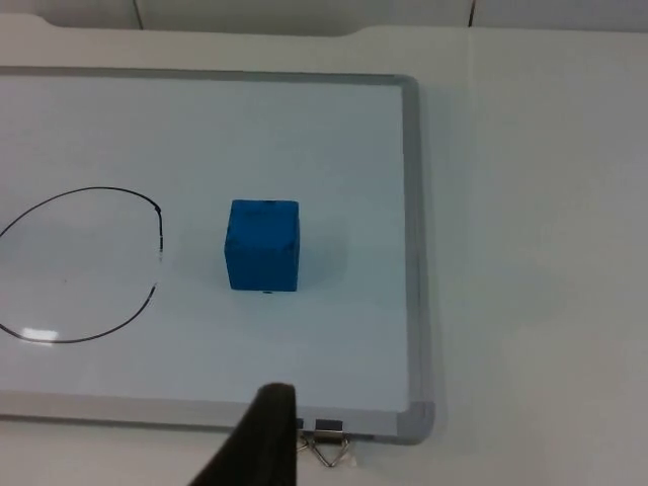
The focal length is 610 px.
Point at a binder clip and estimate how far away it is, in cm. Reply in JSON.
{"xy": [329, 438], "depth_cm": 39.8}
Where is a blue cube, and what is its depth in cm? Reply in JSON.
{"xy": [264, 246], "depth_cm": 42.6}
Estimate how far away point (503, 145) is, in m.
0.574
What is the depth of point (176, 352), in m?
0.436
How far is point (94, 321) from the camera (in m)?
0.456
